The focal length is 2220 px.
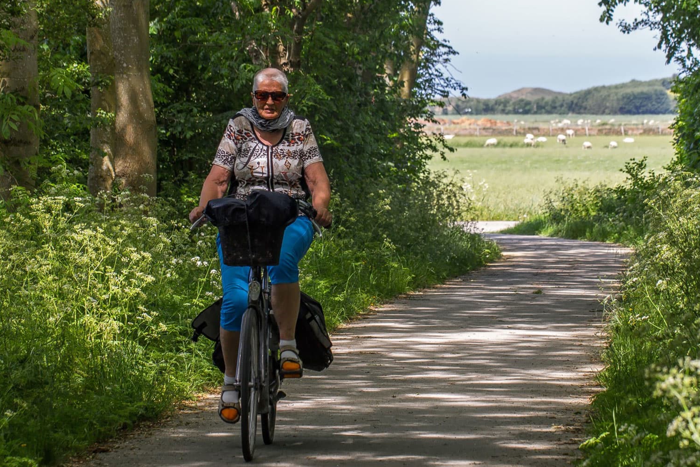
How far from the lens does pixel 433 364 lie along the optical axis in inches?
716

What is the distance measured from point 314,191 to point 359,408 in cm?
248

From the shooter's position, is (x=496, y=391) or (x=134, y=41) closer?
(x=496, y=391)

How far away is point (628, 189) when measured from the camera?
6379cm

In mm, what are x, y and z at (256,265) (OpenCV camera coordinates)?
(-492, 170, 11729)

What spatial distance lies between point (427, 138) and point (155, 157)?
24738 mm

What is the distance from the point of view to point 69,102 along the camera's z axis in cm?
3577

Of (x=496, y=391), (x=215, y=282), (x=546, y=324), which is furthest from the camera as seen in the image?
(x=546, y=324)

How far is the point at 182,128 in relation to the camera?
41445mm

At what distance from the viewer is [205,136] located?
42.9 meters

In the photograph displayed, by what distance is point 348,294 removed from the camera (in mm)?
26155

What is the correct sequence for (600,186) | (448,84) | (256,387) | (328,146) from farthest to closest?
(600,186)
(448,84)
(328,146)
(256,387)

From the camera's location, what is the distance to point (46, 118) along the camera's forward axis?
32.1 m

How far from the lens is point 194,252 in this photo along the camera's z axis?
22.6 metres

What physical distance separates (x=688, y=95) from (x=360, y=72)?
10.7m

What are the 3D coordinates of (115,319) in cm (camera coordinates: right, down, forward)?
(-175, 64, 1646)

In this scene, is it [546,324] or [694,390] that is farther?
[546,324]

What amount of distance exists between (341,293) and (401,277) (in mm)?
4569

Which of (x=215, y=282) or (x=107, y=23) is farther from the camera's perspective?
(x=107, y=23)

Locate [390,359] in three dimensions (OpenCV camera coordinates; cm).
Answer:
(34, 106, 1878)

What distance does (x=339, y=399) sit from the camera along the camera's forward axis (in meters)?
15.3

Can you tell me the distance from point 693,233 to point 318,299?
20.4ft

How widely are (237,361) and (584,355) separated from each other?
8.03 metres
